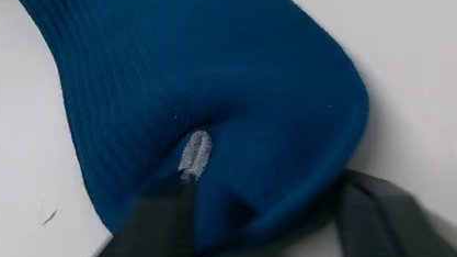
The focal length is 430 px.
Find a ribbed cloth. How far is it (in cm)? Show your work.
Position in the image: (174, 42)
Endpoints: (67, 112), (291, 3)
Apparent span = √((291 − 67)² + (112 − 3)²) = 249 px
Real span ≈ 7.9 cm
Distance = focal length × real span / apparent span = 430 × 7.9 / 249 = 13.6 cm
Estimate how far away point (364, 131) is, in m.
0.099
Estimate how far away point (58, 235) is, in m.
0.133
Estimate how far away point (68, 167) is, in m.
0.145
